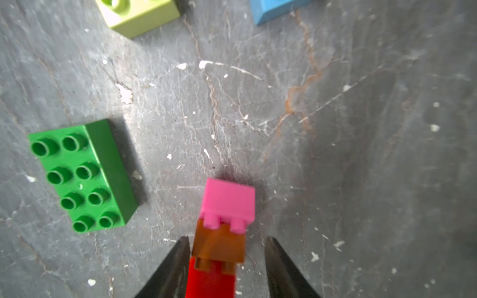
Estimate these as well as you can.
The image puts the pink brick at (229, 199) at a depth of 10.0 cm.
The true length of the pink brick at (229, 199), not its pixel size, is 3.2 cm.
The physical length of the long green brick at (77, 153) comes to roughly 6.0 cm.
